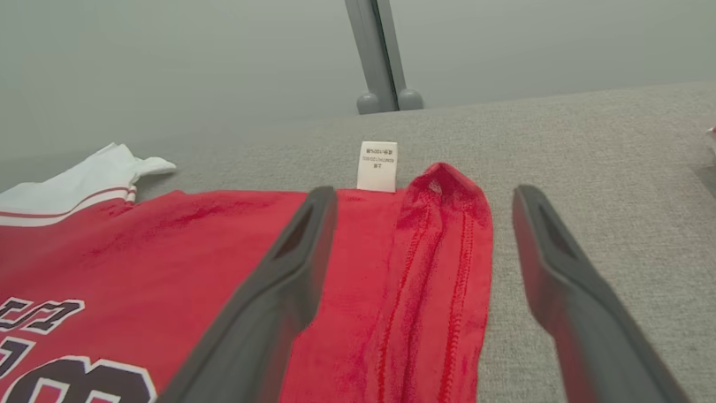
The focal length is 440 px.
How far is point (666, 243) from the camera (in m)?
0.22
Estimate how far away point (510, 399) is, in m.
0.17
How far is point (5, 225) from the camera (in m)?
0.32
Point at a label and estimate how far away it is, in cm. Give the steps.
Location: (380, 151)
Opposite edges: (375, 190), (379, 141)
Apparent size = sqrt((379 - 375)^2 + (190 - 141)^2) = 49 px
Real size ≈ 3.1 cm
Distance = focal length * real size / apparent size = 440 * 3.1 / 49 = 27.8 cm
